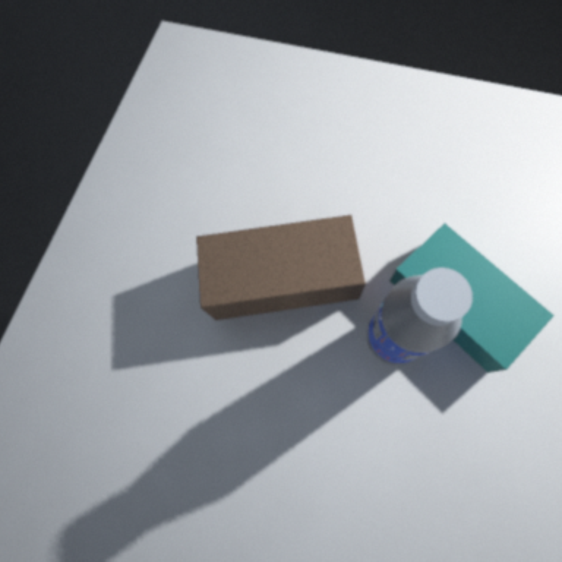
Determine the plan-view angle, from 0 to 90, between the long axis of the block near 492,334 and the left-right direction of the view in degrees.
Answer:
48
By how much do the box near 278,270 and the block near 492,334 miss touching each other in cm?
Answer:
3.1
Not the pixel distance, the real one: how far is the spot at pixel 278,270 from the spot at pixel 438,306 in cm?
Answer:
14.2
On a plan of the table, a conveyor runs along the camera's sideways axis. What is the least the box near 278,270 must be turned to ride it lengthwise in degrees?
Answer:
7
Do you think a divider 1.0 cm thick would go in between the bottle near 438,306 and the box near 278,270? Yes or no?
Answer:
Yes.
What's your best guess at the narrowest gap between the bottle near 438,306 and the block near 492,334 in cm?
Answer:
1.0
